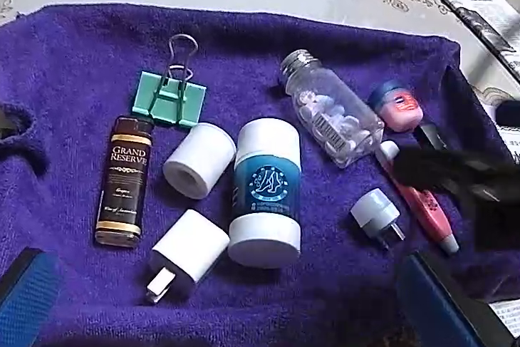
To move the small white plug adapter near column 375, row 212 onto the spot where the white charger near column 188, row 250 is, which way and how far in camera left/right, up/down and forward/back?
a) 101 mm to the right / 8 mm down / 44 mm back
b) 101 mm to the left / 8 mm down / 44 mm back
b
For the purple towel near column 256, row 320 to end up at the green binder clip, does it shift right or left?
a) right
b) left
b
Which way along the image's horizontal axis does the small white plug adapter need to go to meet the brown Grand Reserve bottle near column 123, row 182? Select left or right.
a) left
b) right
a
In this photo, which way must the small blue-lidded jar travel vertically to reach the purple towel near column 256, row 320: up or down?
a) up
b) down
b
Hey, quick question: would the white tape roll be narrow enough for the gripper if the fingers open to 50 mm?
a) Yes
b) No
a
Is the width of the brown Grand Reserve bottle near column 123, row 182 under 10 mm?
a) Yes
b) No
b
